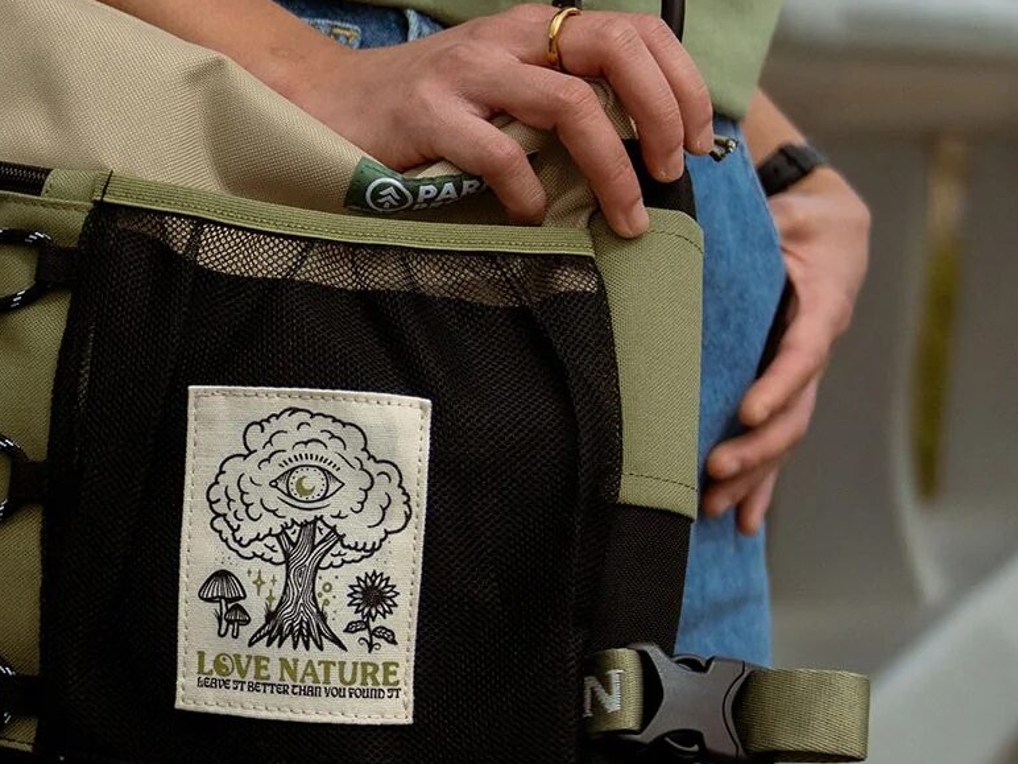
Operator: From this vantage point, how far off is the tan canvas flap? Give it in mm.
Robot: 989 mm.
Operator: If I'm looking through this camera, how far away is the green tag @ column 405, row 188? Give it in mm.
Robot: 982 mm.
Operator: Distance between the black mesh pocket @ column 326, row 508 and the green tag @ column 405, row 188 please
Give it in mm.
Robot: 111 mm.
